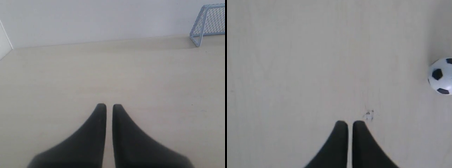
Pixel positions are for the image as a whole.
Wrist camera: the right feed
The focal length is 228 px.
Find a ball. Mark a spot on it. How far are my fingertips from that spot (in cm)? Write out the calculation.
Where the fingertips would meet: at (352, 137), depth ≈ 12.0 cm
Ball: at (448, 76), depth ≈ 19.8 cm
Forward = object depth − fingertip depth = 19.8 − 12.0 = 7.8 cm
Right of the fingertips ≈ 8.2 cm
Down from the fingertips ≈ -3.2 cm
Straight-line distance = √(forward² + right² + down²) = √(7.8² + 8.2² + (-3.2)²) = 11.8 cm
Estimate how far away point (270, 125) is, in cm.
22.5
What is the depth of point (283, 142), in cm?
22.8
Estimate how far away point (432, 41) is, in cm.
23.0
